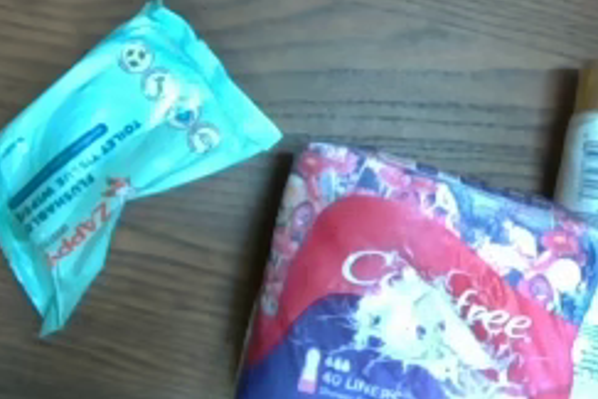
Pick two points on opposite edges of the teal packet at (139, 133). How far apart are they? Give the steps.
Actual size: about 12.2 cm
Edge pixels: (2, 252), (220, 64)
Apparent size = sqrt((220 - 2)^2 + (252 - 64)^2) = 288 px
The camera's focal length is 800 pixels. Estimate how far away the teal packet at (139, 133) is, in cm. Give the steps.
Depth = focal length * actual size / apparent size = 800 * 12.2 / 288 = 33.9 cm
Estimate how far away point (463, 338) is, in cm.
30.1
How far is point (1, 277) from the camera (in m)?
0.342
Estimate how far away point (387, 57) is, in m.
0.377
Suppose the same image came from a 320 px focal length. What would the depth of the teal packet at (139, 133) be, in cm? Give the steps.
Depth = focal length * actual size / apparent size = 320 * 12.2 / 288 = 13.6 cm
